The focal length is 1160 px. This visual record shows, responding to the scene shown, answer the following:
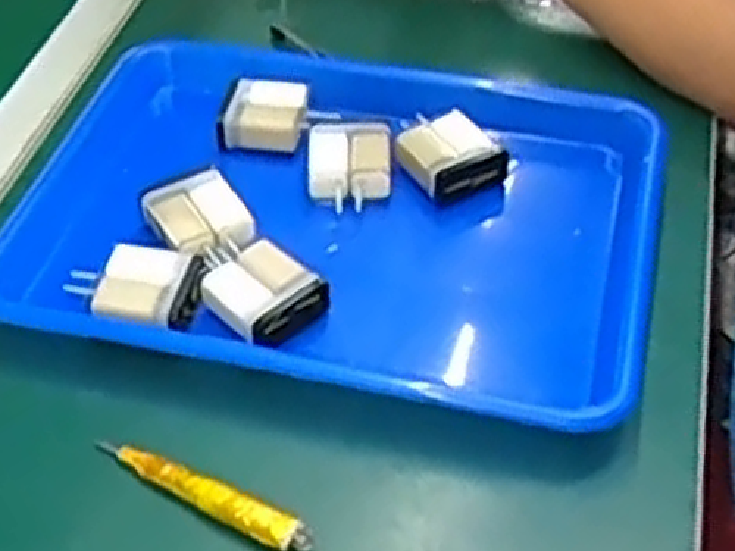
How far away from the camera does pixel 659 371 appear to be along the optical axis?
1.883 ft

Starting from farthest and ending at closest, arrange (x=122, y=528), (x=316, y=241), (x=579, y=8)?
(x=579, y=8) > (x=316, y=241) > (x=122, y=528)

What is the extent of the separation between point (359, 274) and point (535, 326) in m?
0.098

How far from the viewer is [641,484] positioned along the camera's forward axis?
529mm

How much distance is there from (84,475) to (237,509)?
80 millimetres

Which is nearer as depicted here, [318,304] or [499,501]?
[499,501]

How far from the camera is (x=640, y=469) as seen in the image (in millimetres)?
535

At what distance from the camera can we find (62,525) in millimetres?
517

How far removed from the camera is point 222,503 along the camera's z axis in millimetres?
506

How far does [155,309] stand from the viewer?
572 millimetres

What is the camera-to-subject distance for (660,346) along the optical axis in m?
0.588

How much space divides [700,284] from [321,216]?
20.6 cm

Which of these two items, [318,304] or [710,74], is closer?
[318,304]

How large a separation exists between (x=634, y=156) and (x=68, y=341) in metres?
0.336

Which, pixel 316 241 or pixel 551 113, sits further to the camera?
pixel 551 113

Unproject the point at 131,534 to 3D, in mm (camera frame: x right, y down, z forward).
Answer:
(-105, 115, 511)

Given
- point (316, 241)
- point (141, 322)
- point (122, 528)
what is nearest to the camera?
point (122, 528)

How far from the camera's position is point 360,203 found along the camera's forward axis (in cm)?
65.0

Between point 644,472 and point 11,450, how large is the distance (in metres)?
0.295

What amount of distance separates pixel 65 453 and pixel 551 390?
0.236 metres

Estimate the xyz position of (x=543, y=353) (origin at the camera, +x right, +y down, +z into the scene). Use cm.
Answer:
(8.9, 4.0, 59.6)

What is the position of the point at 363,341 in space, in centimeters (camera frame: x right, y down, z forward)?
(-0.2, 3.4, 59.7)

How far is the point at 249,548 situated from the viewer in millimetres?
499
